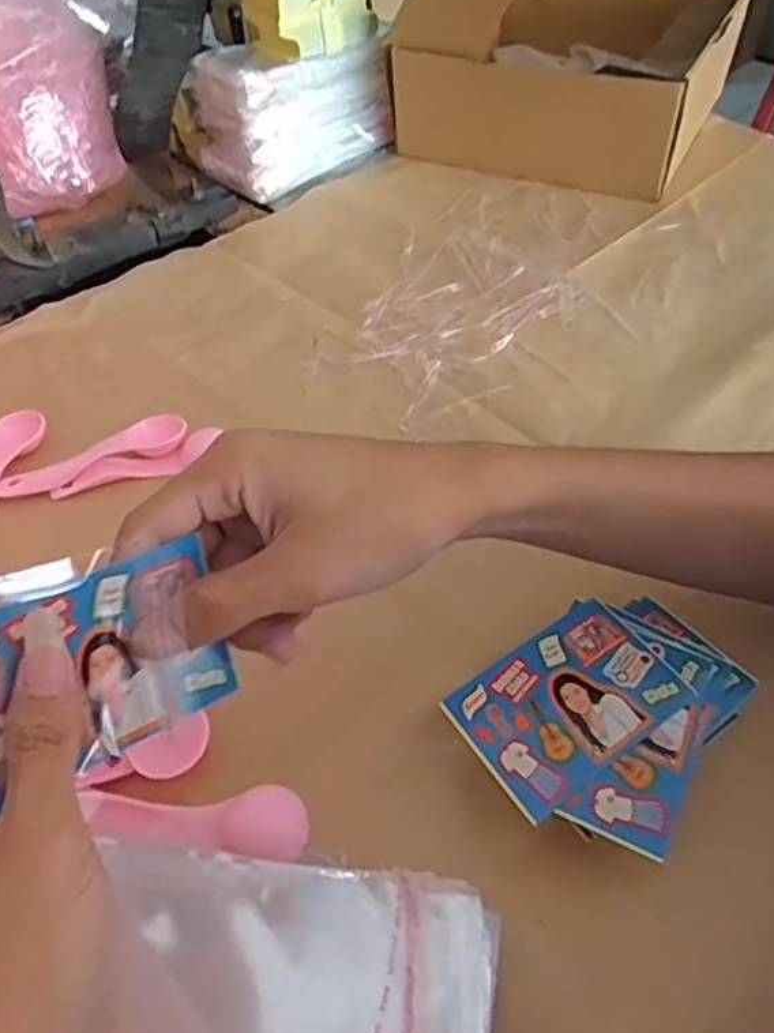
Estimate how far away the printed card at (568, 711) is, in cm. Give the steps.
Edges: (485, 767), (645, 640)
Real size ≈ 8.7 cm
Apparent size = √((645 − 485)² + (767 − 640)²) = 204 px
Focal length ≈ 760 px
Depth = focal length × real size ÷ apparent size = 760 × 8.7 ÷ 204 = 32.4 cm
